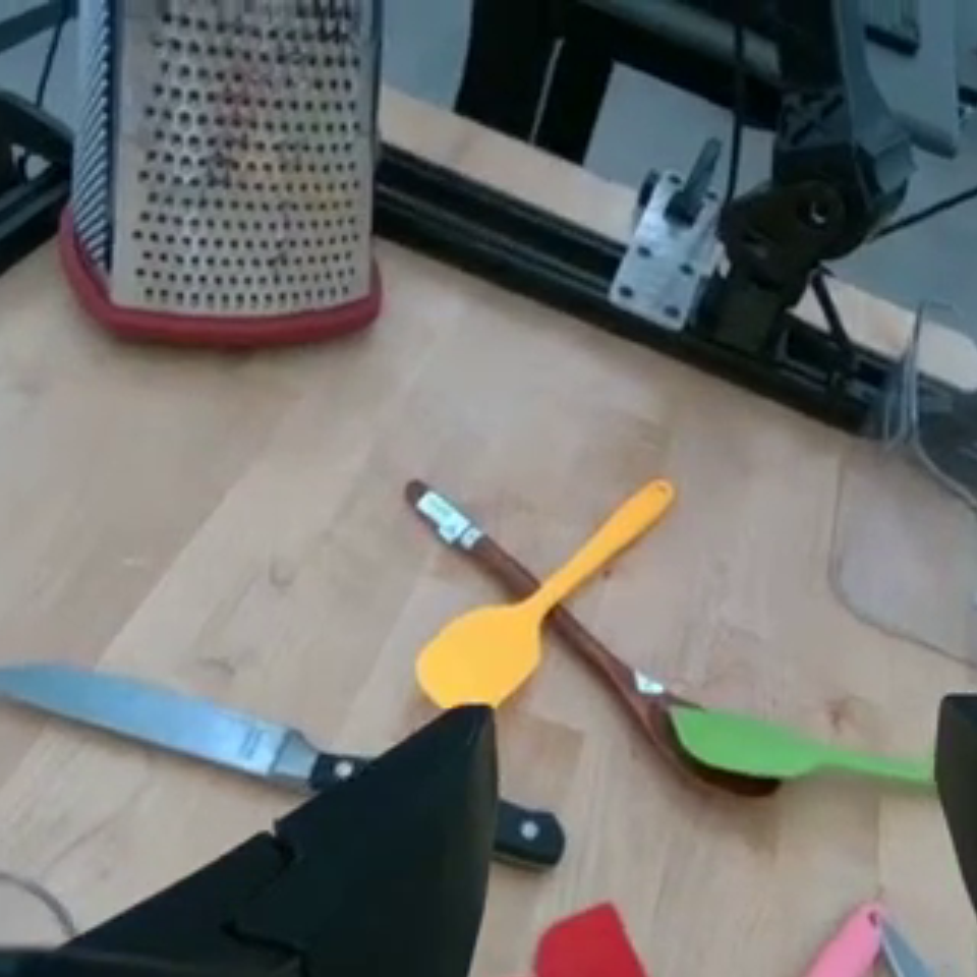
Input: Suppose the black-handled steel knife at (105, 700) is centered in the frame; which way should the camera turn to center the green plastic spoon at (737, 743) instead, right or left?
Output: right
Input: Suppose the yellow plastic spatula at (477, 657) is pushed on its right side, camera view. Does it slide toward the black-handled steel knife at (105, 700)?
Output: yes
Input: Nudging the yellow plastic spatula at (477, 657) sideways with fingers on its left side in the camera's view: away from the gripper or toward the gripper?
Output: toward the gripper
